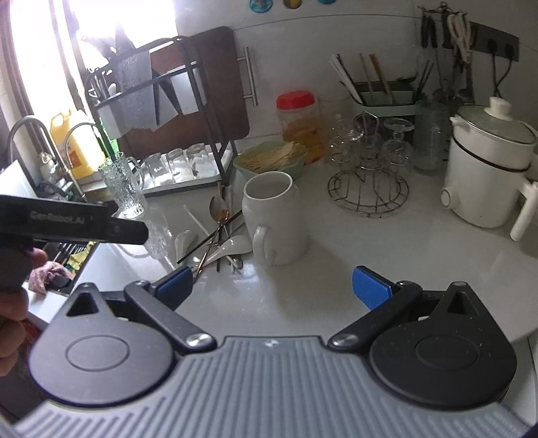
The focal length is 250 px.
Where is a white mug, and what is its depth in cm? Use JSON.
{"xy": [271, 201], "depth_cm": 31.3}
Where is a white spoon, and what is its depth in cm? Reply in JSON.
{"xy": [184, 239], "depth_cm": 44.4}
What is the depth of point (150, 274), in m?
0.409
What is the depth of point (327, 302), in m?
0.315
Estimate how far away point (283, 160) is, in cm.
48.8
